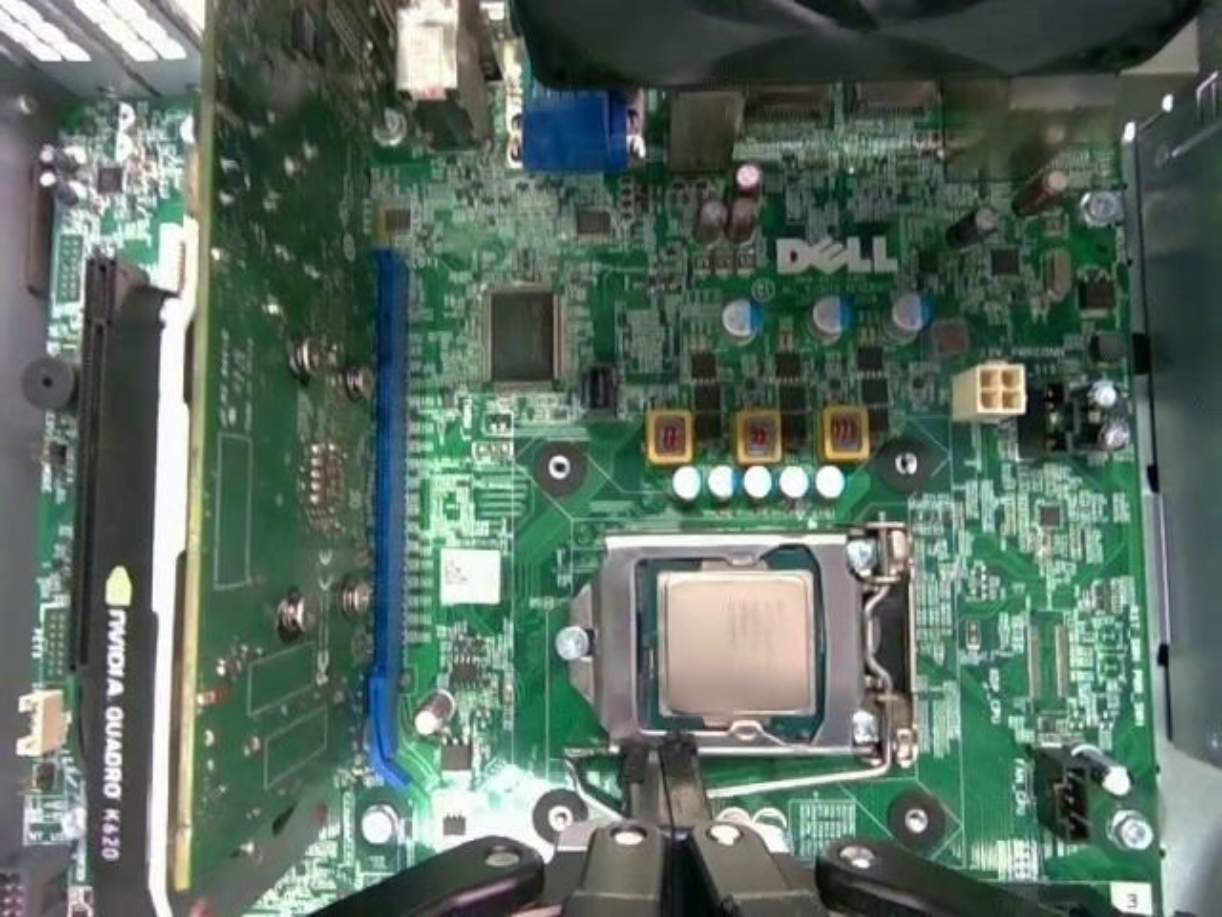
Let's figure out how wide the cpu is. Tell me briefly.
The cpu has a width of 1.3 inches.
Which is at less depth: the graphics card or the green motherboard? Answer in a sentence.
Between the green motherboard and the graphics card, the nearer to the camera turns out to be the graphics card.
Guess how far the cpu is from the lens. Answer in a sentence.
The estimated depth of the cpu from the camera is 6.1 inches.
